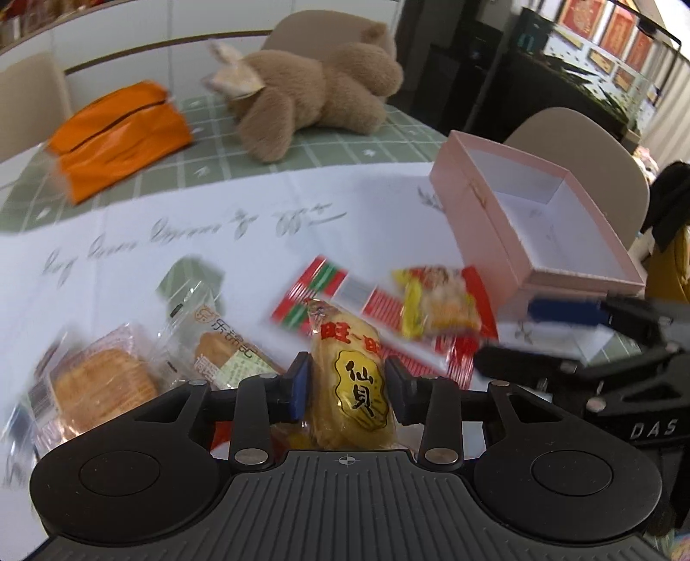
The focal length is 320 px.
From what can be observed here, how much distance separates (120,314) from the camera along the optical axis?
0.183 m

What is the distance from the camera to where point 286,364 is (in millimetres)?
191

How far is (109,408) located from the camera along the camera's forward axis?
12.0cm

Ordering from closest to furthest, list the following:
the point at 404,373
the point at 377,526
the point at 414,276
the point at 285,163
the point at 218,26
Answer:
the point at 377,526 < the point at 404,373 < the point at 414,276 < the point at 285,163 < the point at 218,26

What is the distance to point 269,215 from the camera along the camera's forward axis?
0.265 metres

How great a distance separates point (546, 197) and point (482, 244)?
20.1 centimetres

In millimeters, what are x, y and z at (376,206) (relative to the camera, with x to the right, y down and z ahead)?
(30, -75, 299)

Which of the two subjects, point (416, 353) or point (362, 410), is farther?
point (416, 353)

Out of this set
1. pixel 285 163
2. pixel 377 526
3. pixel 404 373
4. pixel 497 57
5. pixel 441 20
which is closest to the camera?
pixel 377 526

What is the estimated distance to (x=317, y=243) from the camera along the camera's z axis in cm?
25.5

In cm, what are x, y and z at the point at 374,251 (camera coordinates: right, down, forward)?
(2.5, -2.7, 26.2)

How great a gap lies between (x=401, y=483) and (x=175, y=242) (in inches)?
9.42

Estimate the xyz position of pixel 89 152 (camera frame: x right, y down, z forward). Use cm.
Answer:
(-24.2, -12.6, 21.5)

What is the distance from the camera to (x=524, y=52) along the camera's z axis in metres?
1.368

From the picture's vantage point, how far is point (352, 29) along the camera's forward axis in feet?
2.018

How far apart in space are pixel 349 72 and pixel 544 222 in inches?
12.18

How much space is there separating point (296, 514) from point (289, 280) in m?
0.192

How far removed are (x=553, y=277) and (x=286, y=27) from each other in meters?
0.881

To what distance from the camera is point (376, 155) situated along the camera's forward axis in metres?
0.360

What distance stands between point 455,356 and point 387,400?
105 millimetres

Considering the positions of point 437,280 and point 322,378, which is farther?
point 437,280

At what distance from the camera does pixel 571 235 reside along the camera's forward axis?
0.335 meters

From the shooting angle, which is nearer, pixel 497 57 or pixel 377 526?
pixel 377 526
